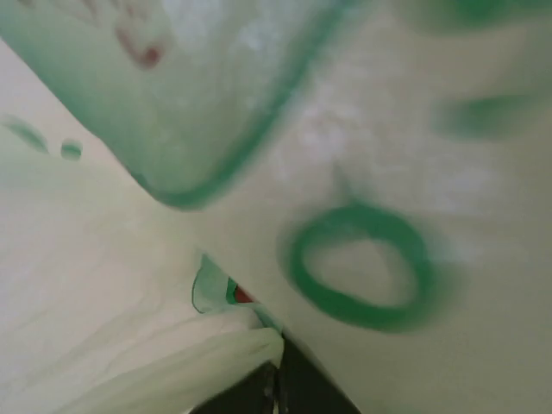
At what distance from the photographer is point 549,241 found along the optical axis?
7.3 centimetres
